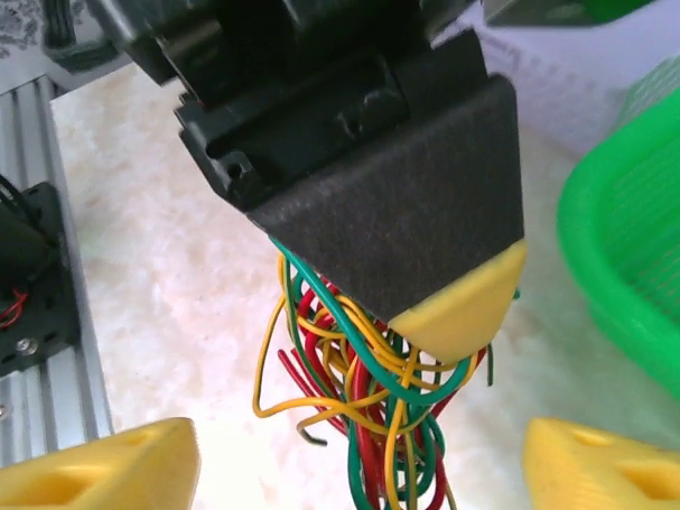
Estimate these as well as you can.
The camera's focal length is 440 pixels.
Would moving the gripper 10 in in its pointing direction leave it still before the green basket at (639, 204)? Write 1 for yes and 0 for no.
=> 0
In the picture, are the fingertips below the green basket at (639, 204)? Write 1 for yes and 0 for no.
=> 1
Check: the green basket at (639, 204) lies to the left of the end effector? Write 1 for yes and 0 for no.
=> 0
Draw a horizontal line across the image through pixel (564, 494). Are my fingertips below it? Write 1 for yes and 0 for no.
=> 0
